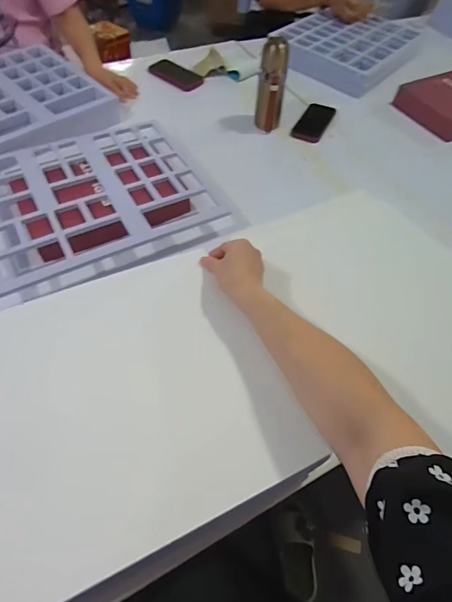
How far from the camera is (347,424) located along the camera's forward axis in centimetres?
33.5

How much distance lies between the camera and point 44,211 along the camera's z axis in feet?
2.117

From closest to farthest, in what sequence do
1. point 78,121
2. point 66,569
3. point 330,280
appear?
1. point 66,569
2. point 330,280
3. point 78,121

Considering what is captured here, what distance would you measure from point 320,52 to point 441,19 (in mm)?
601

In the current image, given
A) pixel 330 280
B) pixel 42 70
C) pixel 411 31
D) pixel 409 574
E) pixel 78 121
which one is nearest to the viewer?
pixel 409 574

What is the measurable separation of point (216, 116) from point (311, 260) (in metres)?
0.516

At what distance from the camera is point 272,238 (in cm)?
74.4

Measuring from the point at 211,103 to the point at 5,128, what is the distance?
1.721 feet

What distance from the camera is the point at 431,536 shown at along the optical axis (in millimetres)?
226

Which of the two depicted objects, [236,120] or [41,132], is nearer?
[41,132]

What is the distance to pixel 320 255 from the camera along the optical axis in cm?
73.8

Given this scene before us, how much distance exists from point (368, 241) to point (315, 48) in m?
0.754

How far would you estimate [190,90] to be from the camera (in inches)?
41.56

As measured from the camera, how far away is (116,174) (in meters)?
0.720

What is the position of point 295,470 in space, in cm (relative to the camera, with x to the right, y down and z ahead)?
(7.3, 18.0, 38.4)

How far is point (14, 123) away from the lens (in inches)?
32.27

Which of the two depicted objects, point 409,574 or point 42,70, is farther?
point 42,70

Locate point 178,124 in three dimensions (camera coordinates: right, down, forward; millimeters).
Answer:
(-123, -461, 948)

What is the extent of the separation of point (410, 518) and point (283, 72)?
91.1 centimetres

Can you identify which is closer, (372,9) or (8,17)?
(8,17)

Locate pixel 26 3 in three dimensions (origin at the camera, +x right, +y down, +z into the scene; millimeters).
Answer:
(-567, -845, 1031)

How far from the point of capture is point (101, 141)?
79.1 cm

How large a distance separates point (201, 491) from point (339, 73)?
1.161 metres
